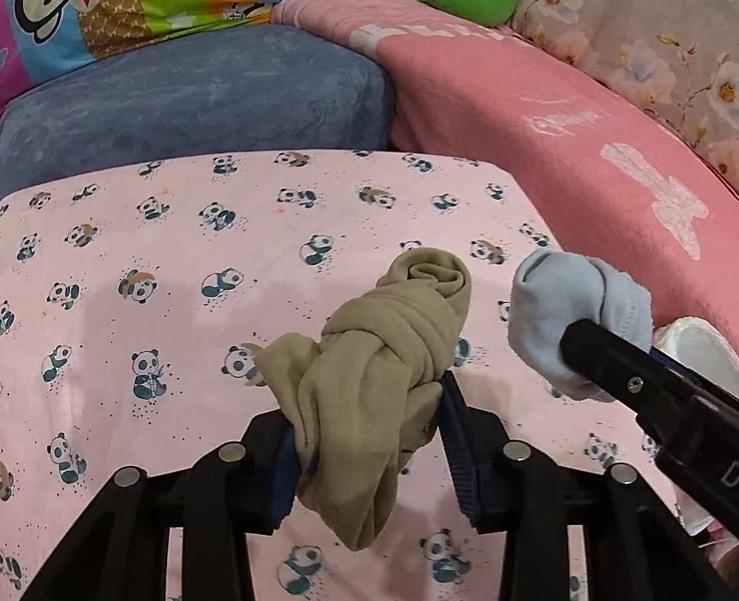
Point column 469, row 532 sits 0.186 m from the camera.
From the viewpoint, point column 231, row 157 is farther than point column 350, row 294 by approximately 0.073 m.
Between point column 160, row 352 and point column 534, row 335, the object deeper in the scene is point column 160, row 352.
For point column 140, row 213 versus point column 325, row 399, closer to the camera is point column 325, row 399.
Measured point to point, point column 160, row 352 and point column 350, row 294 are 0.142 m apart.
